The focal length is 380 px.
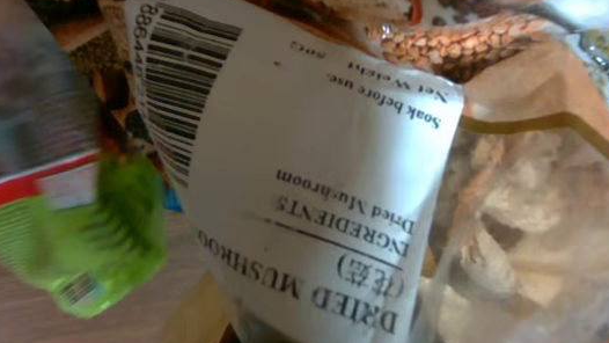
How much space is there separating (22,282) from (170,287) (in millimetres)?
80

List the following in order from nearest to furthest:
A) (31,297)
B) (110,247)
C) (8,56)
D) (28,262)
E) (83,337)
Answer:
(8,56), (110,247), (28,262), (31,297), (83,337)

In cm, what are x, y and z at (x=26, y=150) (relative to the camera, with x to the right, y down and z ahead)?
(-9.6, -0.8, 13.5)

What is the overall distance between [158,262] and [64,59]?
0.277 ft

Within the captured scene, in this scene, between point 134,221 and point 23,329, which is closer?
point 134,221

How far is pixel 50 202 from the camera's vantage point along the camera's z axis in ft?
0.460

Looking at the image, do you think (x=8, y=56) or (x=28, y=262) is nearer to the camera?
(x=8, y=56)

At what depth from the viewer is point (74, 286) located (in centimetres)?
18.6

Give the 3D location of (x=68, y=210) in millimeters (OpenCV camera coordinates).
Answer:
(-83, 14, 138)

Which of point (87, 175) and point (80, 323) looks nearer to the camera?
point (87, 175)

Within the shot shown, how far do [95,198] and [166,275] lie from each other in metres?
0.120

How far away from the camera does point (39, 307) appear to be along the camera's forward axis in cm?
24.0

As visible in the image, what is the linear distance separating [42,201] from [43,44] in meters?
0.056

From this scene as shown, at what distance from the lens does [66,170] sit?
0.424ft

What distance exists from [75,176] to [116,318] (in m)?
0.159

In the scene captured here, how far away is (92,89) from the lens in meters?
0.132

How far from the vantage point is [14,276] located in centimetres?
22.5

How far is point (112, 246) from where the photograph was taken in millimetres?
145

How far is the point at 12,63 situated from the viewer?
0.414 ft

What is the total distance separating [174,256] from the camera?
0.757 feet

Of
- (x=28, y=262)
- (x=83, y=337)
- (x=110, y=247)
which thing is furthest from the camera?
(x=83, y=337)

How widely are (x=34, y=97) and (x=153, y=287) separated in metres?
0.148

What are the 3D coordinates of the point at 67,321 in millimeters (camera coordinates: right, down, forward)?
(-148, 94, 248)
